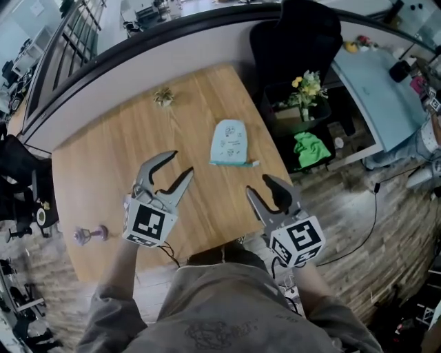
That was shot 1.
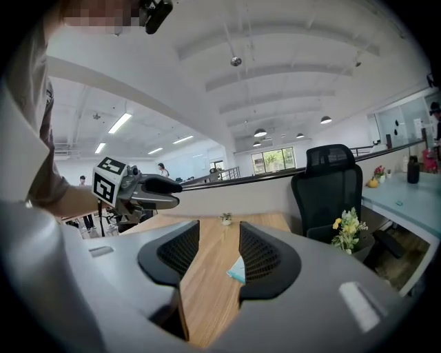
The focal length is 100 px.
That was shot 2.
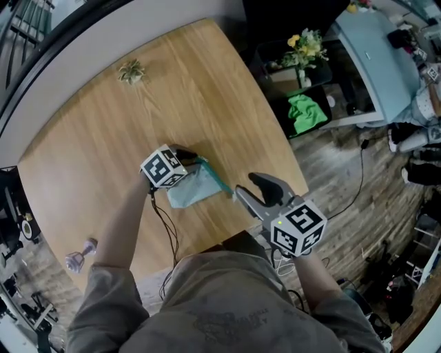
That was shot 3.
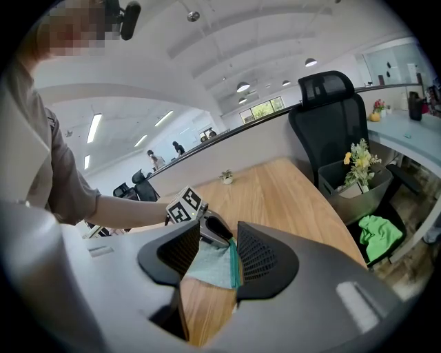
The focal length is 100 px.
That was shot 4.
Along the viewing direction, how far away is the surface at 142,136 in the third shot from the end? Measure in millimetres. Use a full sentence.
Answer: Measured from the camera, the surface at 142,136 in the third shot from the end is 4518 millimeters away.
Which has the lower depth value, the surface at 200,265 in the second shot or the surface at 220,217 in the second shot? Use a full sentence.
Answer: Between the surface at 220,217 in the second shot and the surface at 200,265 in the second shot, the nearer to the camera turns out to be the surface at 200,265 in the second shot.
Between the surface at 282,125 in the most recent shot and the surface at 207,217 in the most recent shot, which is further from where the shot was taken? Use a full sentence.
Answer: Comparing the surface at 207,217 in the most recent shot with the surface at 282,125 in the most recent shot, the object at greater depth is the surface at 282,125 in the most recent shot.
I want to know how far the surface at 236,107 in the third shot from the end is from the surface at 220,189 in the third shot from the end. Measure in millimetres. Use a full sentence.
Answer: The estimated distance from the surface at 220,189 in the third shot from the end to the surface at 236,107 in the third shot from the end is 4465 millimeters.
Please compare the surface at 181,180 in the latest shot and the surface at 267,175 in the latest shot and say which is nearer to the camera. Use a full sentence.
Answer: The surface at 181,180 in the latest shot and the surface at 267,175 in the latest shot differ in depth, and the closer of them is the surface at 267,175 in the latest shot.
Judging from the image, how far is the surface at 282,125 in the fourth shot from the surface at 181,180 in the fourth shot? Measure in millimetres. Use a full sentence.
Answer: The 3D distance between the surface at 282,125 in the fourth shot and the surface at 181,180 in the fourth shot comes to 873 millimeters.
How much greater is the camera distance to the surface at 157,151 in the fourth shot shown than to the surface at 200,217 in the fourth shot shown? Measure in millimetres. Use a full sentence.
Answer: The depth gap between the surface at 200,217 in the fourth shot shown and the farther surface at 157,151 in the fourth shot shown is 5546 millimeters.
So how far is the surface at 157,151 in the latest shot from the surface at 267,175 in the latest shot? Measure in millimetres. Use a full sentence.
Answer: As the crow flies, the surface at 157,151 in the latest shot to the surface at 267,175 in the latest shot is 6826 millimeters.
